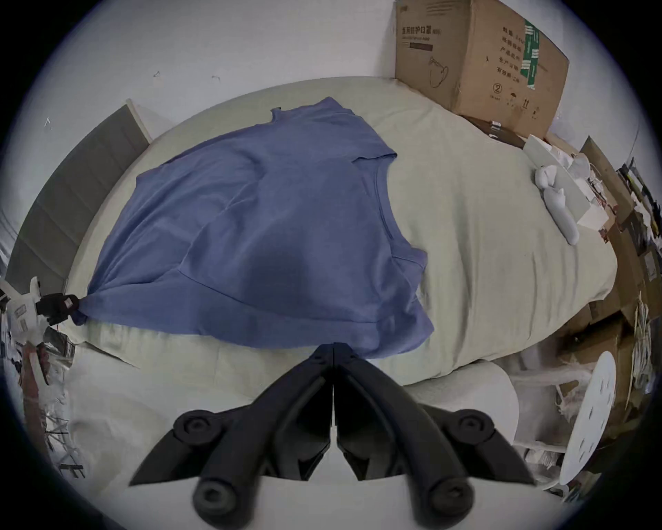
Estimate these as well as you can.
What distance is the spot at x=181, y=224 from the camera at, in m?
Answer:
Its depth is about 0.230 metres.
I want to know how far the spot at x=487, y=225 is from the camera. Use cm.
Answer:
Roughly 19.2 centimetres from the viewpoint.
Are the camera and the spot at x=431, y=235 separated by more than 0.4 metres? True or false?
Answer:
False
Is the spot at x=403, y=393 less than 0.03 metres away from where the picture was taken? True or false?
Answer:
False
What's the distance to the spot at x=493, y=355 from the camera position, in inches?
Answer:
The spot at x=493, y=355 sits about 5.2 inches away.
